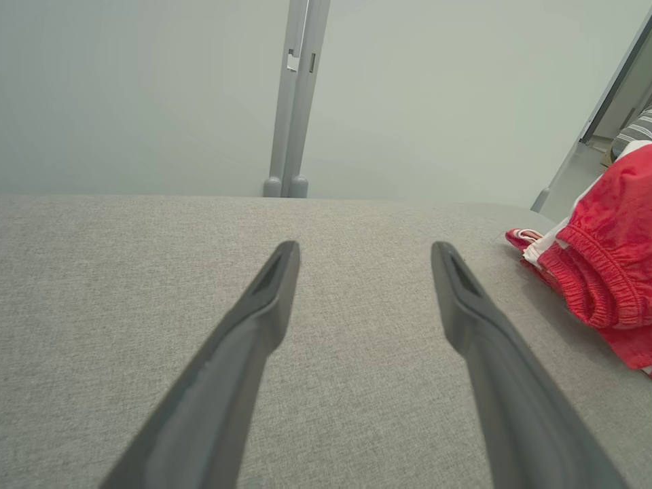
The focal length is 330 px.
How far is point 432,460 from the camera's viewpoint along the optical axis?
0.18m

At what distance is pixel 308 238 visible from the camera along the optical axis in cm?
33.3

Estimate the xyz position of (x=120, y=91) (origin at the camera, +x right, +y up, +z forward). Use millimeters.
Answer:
(-322, 241, 531)

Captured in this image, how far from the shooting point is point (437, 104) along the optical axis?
0.75m

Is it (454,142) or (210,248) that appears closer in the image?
(210,248)

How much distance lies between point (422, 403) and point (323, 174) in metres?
0.61

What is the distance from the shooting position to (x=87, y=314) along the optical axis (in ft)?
0.71

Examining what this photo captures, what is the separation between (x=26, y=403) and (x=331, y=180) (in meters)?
0.67

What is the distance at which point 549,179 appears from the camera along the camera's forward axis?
1.05 metres

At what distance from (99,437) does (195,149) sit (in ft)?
1.79

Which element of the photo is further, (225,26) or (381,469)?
(225,26)

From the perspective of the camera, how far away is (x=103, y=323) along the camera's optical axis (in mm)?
214

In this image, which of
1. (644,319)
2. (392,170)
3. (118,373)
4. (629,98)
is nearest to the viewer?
(118,373)

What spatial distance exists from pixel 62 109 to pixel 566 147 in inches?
50.32

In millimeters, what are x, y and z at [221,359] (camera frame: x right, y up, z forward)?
(-22, -24, 72)

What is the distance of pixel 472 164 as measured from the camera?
35.36 inches

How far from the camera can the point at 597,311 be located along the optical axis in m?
0.27

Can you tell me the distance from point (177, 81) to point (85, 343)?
0.49 m

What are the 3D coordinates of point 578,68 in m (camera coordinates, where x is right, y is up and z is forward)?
(0.700, 0.488, 0.824)

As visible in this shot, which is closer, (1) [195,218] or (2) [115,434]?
(2) [115,434]

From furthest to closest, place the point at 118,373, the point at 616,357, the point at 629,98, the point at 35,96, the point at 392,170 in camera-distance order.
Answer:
the point at 629,98
the point at 392,170
the point at 35,96
the point at 616,357
the point at 118,373

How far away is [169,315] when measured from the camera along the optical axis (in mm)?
228

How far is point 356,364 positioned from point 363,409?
0.03 meters
